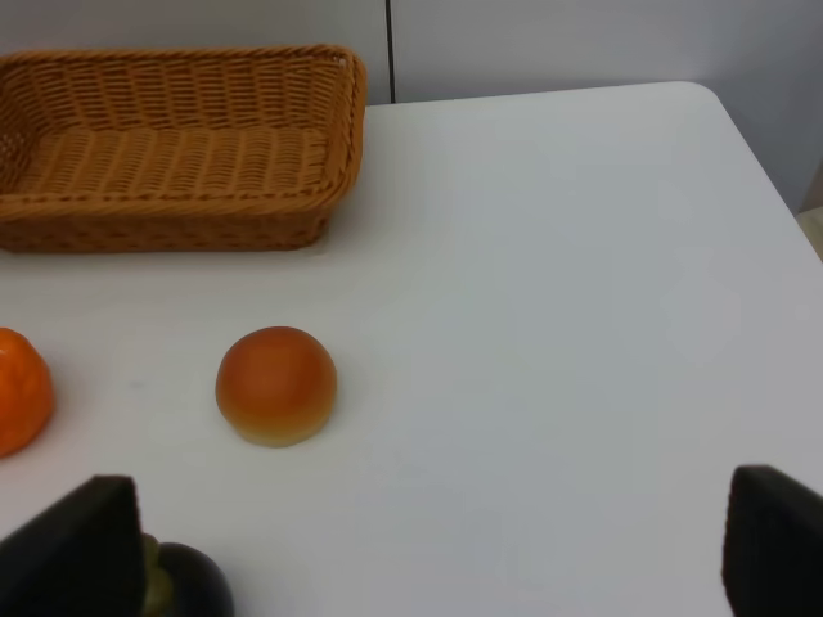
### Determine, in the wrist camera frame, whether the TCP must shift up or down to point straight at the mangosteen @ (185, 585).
down

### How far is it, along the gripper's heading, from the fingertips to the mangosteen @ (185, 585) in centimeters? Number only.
17

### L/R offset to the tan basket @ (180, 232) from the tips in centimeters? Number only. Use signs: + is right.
-15

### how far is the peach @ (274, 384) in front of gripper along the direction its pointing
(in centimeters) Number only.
27

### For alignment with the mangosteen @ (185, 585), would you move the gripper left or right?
left

